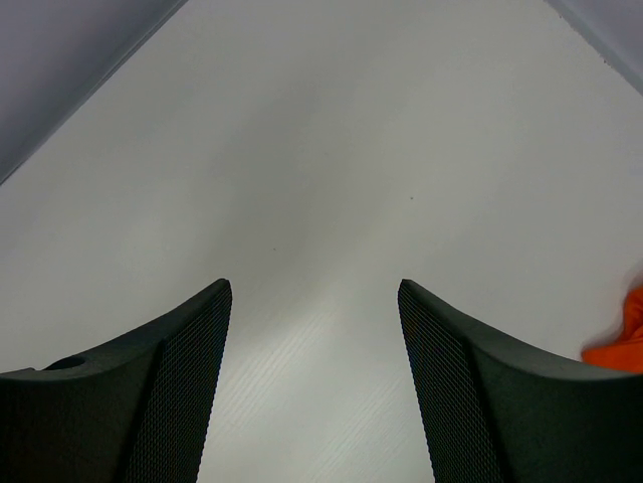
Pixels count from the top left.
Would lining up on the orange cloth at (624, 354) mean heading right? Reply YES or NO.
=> YES
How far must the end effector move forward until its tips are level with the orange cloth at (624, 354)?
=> Roughly 9.0 cm.
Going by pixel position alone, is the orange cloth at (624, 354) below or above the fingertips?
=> Below.
